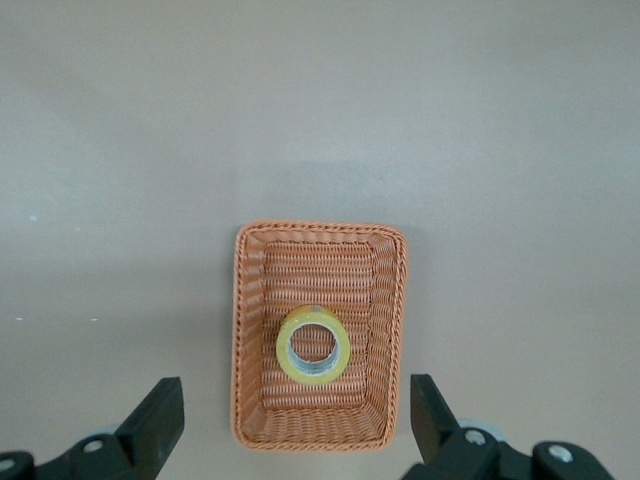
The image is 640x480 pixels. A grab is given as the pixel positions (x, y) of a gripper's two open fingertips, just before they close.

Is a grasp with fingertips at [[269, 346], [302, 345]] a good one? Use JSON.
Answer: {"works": true}

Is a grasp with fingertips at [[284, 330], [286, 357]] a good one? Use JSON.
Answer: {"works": false, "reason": "too_narrow"}

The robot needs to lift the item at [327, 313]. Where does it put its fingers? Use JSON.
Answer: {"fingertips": [[271, 345], [299, 343]]}

